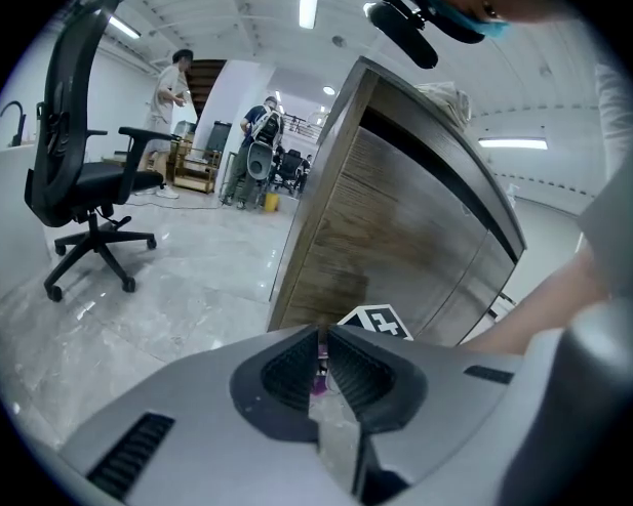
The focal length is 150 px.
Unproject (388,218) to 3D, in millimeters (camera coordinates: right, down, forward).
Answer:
(97, -46, 195)

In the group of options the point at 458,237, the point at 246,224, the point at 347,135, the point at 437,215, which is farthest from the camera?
the point at 246,224

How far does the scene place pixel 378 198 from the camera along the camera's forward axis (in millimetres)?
181

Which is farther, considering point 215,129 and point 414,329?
point 215,129

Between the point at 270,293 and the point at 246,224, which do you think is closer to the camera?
the point at 270,293

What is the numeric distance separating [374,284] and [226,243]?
3.686ft

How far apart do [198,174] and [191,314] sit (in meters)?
2.85

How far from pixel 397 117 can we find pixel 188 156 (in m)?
3.39

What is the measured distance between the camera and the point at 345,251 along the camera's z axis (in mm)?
206

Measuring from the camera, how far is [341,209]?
18.2cm

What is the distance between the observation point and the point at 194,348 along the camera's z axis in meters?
0.39

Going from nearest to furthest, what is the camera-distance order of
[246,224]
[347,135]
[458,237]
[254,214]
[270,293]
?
[347,135], [458,237], [270,293], [246,224], [254,214]

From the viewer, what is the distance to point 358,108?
134mm

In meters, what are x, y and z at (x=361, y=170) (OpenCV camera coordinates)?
(0.053, -0.097, 0.165)

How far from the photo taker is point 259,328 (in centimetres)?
57.1

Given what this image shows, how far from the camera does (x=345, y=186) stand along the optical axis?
0.17 metres

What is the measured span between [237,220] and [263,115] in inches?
57.21

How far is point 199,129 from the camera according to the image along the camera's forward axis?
2.00 meters

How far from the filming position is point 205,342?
1.404 ft

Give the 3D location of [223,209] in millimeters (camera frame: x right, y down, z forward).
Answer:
(-1154, -536, 1706)

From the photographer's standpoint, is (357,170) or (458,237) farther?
(458,237)

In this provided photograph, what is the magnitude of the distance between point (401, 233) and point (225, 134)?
3.49 metres

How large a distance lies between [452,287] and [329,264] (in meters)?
0.31
